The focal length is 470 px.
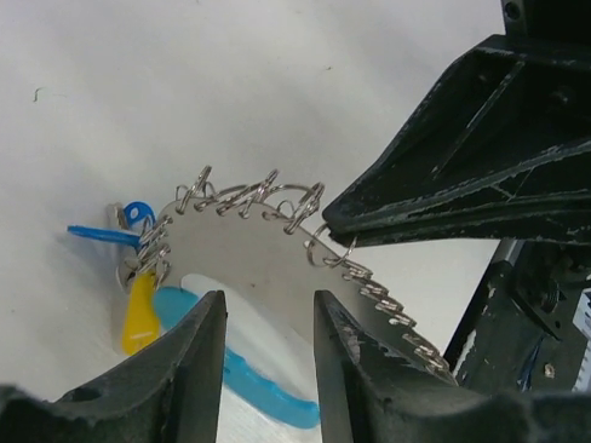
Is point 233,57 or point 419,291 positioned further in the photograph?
point 419,291

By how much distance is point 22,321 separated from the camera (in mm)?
220

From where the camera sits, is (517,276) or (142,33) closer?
(142,33)

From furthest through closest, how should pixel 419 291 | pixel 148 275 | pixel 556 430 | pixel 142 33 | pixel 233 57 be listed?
pixel 419 291 > pixel 233 57 > pixel 142 33 > pixel 148 275 > pixel 556 430

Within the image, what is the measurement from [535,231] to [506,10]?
0.07 m

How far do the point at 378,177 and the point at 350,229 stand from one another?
0.071 ft

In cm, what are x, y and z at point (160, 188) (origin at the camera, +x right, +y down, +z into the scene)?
(-7.9, -1.9, 27.4)

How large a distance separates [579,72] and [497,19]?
43.7 cm

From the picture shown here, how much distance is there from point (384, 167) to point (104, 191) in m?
0.16

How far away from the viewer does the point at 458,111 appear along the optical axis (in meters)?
0.17

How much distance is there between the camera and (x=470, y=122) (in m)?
0.15

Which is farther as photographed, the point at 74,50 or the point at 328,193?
the point at 328,193

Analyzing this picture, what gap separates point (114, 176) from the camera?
263 mm

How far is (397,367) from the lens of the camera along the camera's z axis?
0.09 metres

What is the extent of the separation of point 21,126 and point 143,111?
6.8 centimetres

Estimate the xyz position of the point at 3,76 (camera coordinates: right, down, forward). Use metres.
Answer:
(-0.158, -0.078, 0.248)

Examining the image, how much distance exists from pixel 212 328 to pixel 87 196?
0.563 ft

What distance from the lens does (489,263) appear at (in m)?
0.41

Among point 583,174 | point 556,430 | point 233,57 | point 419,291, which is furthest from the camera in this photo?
point 419,291

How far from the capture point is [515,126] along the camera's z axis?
0.15 metres

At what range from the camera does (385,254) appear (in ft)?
1.13

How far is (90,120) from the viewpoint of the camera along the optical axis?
26.5 cm

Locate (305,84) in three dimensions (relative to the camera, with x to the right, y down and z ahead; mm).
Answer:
(7, -101, 353)
